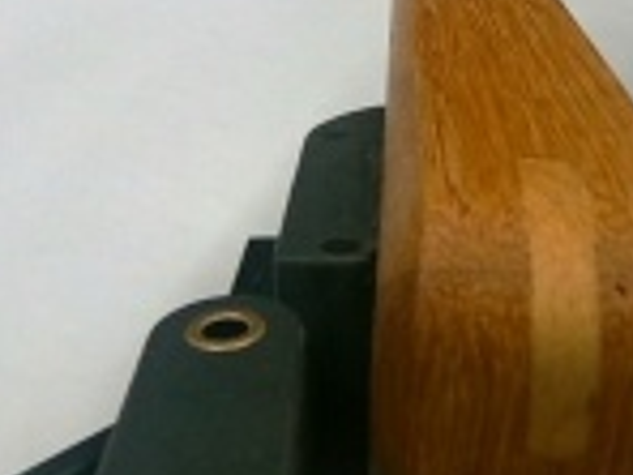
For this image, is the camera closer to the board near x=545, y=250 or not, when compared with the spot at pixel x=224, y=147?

Yes

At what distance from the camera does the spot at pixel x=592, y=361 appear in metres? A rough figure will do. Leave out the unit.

0.07

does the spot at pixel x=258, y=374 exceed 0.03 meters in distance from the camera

Yes

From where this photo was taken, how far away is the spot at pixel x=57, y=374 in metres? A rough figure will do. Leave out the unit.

0.25

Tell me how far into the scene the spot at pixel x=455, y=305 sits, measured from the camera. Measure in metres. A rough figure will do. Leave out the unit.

0.07

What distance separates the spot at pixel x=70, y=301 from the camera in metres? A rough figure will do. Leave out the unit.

0.27

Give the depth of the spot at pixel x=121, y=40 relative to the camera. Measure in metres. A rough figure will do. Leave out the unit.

0.35

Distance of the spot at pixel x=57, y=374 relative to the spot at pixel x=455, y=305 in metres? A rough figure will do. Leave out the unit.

0.20

